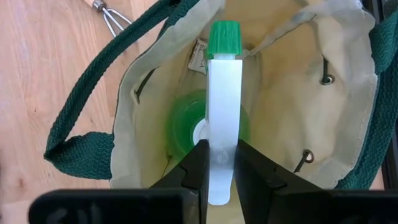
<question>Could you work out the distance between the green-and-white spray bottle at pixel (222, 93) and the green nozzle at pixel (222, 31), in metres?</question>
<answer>approx 0.026m</answer>
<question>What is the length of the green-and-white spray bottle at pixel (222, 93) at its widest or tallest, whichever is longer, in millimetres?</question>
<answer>88mm end to end.</answer>
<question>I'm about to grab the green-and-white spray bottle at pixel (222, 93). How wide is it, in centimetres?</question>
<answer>Looks like 1.5cm.</answer>
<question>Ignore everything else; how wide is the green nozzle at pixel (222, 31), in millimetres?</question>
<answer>About 14mm across.</answer>
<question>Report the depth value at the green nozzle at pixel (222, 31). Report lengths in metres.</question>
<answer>It's roughly 0.085m from the lens.</answer>
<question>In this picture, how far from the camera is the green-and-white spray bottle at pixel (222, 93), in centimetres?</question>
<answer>Around 9.1cm.</answer>
